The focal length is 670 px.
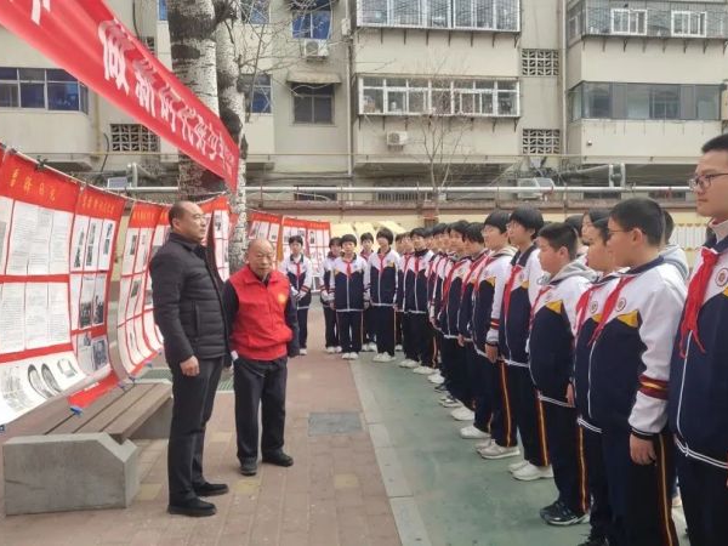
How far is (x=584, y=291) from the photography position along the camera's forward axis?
3753mm

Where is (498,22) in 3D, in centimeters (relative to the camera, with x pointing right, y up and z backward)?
(492, 919, -2435)

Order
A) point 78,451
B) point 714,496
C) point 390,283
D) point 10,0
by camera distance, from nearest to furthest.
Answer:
point 10,0 < point 714,496 < point 78,451 < point 390,283

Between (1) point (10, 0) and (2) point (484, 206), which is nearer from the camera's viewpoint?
(1) point (10, 0)

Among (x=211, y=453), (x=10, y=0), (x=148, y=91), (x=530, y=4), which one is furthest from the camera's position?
(x=530, y=4)

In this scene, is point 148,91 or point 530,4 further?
point 530,4

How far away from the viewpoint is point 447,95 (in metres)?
23.9

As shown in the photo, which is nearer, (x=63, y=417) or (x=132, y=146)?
(x=63, y=417)

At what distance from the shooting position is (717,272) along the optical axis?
96.0 inches

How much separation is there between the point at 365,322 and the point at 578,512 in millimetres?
7141

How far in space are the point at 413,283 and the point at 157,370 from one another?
11.8 ft

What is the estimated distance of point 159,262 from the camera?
4092mm

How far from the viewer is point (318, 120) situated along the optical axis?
80.4 feet

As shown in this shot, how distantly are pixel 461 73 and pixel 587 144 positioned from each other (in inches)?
213

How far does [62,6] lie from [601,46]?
25.6m

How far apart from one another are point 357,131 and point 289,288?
19.2m

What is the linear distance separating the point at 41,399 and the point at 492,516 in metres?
2.67

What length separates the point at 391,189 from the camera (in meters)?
21.3

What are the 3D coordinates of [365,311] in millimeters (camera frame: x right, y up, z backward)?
(34, -612, -10744)

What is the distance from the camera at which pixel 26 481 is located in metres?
4.23

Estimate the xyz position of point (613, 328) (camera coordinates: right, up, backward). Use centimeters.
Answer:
(117, -26, -308)

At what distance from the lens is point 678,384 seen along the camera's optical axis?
2.54m
